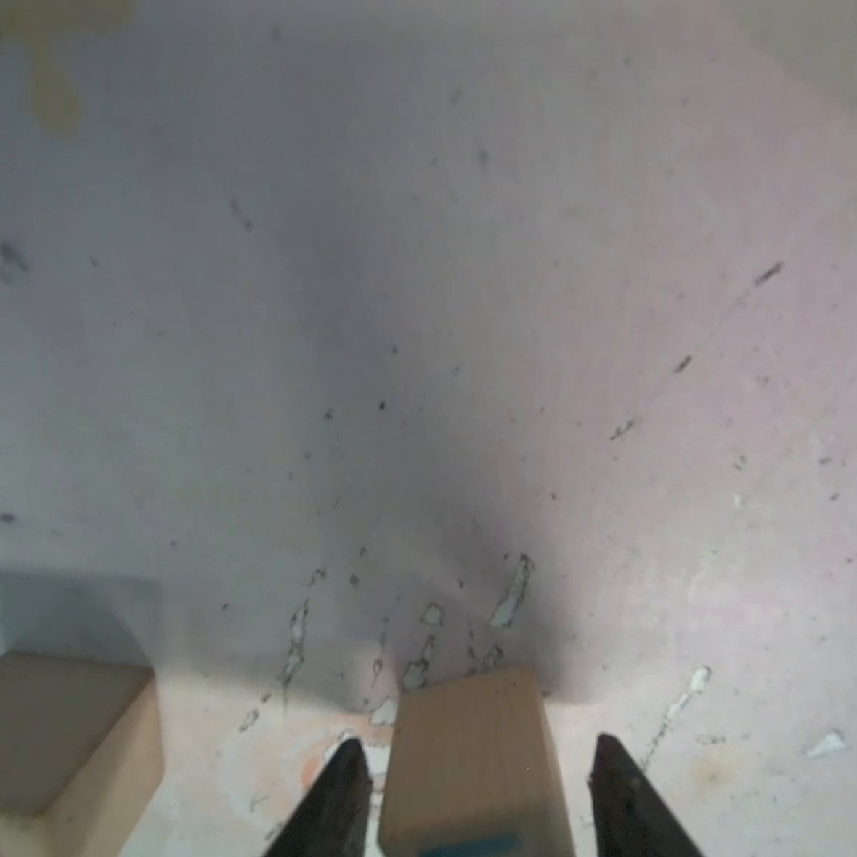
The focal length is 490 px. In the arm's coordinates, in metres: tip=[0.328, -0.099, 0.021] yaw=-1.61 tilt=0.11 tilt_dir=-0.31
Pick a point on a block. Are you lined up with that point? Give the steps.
Block: pixel (472, 797)
Spot straight below the gripper: (478, 743)
Error right in the image ≈ -0.002 m
Error up in the image ≈ 0.009 m, after correcting for the viewing angle (in raw pixels, the point is below the landing spot)
Image right, in the arm's axes = (cos(yaw), sin(yaw)) = (cos(-1.61), sin(-1.61)) = (-0.039, -0.999)
Image up, in the arm's axes = (-sin(yaw), cos(yaw)) = (0.999, -0.039)
Move = error right × image right + error up × image up = -0.002 × (-0.039, -0.999) + 0.009 × (0.999, -0.039) = (0.009, 0.002) m
New position = tip + move = (0.328, -0.099) + (0.009, 0.002) = (0.337, -0.097) m
Distance to move = √(0.009² + 0.002²) = 0.009 m
Lined up (within 0.02 m)? 0.009 < 0.02, so yes
